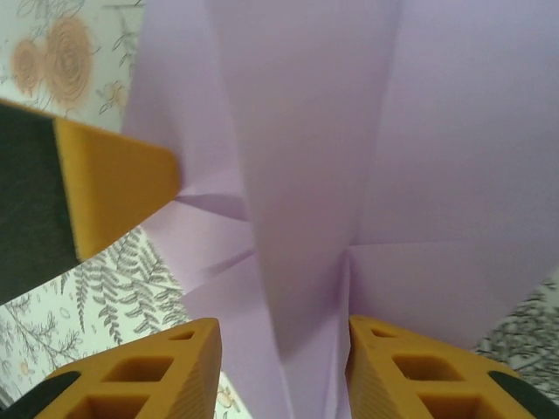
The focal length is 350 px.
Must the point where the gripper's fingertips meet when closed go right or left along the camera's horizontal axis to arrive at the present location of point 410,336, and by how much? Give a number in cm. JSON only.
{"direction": "right", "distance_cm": 2.9}

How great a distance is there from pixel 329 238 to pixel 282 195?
0.066ft

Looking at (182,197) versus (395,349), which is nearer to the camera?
(395,349)

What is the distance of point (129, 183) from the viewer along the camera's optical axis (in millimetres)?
97

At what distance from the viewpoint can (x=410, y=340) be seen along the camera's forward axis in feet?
0.250

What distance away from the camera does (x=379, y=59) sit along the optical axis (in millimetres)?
99

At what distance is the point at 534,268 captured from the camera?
8.8 centimetres

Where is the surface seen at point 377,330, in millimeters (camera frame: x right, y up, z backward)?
(23, -29, -83)

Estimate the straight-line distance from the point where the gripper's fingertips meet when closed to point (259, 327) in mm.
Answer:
24

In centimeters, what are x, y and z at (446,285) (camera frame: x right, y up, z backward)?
(4.7, -2.2, -9.6)

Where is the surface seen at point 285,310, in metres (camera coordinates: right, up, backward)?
(0.002, -0.033, -0.112)

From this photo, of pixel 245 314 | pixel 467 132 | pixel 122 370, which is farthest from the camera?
pixel 245 314

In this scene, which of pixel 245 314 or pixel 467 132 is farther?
pixel 245 314

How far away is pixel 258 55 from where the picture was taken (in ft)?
0.347

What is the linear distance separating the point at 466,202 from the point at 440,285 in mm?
24

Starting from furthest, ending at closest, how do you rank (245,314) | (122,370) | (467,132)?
(245,314), (467,132), (122,370)

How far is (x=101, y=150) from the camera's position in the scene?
87mm

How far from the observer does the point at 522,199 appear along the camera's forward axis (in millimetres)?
87

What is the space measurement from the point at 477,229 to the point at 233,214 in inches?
2.82

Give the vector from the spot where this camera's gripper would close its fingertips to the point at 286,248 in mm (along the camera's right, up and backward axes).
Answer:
(1, 22, -15)

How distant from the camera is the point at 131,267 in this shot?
6.74 inches

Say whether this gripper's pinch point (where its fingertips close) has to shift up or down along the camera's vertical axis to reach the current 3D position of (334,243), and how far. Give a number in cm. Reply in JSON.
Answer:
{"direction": "up", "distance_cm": 2.3}

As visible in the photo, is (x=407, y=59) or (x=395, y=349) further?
(x=407, y=59)

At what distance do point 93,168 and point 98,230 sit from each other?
0.052 feet

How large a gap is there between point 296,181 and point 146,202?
46 mm

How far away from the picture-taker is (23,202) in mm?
79

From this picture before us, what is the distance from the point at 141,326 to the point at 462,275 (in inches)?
5.90
